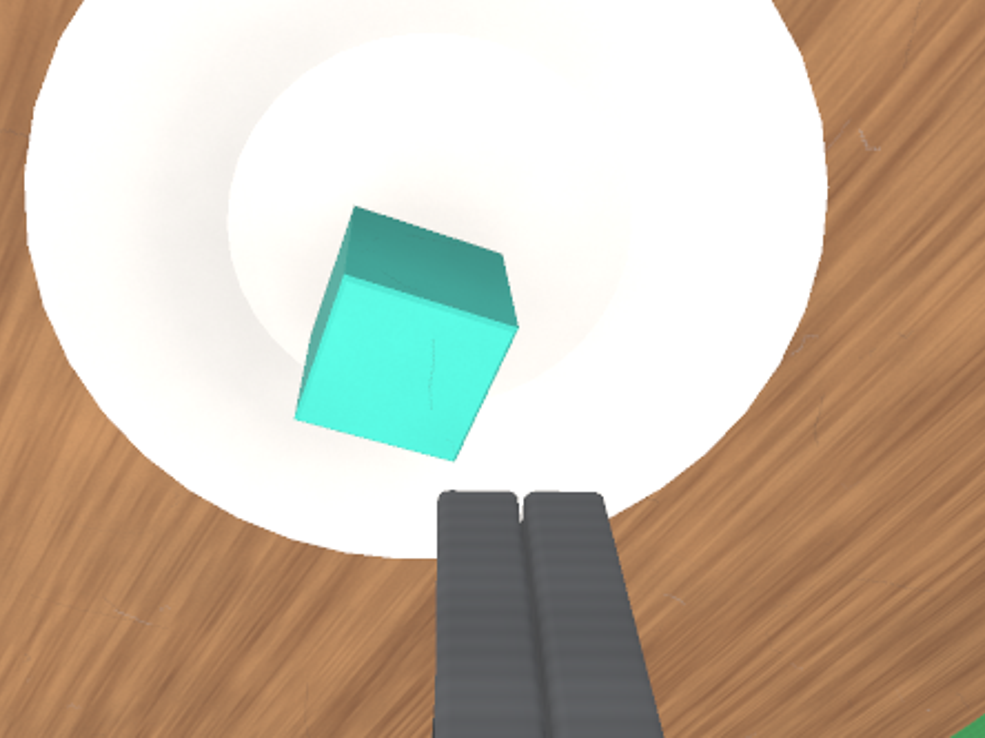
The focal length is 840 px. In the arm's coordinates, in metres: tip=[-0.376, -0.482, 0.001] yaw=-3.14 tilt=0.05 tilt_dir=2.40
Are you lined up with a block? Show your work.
Block: at (407, 337)
Where the gripper would land: (484, 320)
Error right in the image ~ -0.013 m
Error up in the image ~ -0.003 m
Image right, in the arm's axes = (cos(yaw), sin(yaw)) = (cos(-3.14), sin(-3.14)) = (-1.000, -0.002)
Image up, in the arm's axes = (-sin(yaw), cos(yaw)) = (0.002, -1.000)
Move = error right * image right + error up * image up = -0.013 * (-1.000, -0.002) + (-0.003) * (0.002, -1.000) = (0.013, 0.003) m
Target = tip + move = (-0.376, -0.482) + (0.013, 0.003) = (-0.363, -0.479) m
Distance to move = sqrt(0.013**2 + 0.003**2) = 0.013 m
Lined up (within 0.02 m)? 0.013 < 0.02, so yes
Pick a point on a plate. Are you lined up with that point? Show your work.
Plate: at (451, 125)
Where the gripper would land: (484, 320)
Error right in the image ~ -0.005 m
Error up in the image ~ 0.025 m
Image right, in the arm's axes = (cos(yaw), sin(yaw)) = (cos(-3.14), sin(-3.14)) = (-1.000, -0.002)
Image up, in the arm's axes = (-sin(yaw), cos(yaw)) = (0.002, -1.000)
Move = error right * image right + error up * image up = -0.005 * (-1.000, -0.002) + 0.025 * (0.002, -1.000) = (0.005, -0.025) m
Target = tip + move = (-0.376, -0.482) + (0.005, -0.025) = (-0.371, -0.507) m
Distance to move = sqrt(0.005**2 + (-0.025)**2) = 0.025 m
Lined up (within 0.02 m)? 0.025 >= 0.02, so no
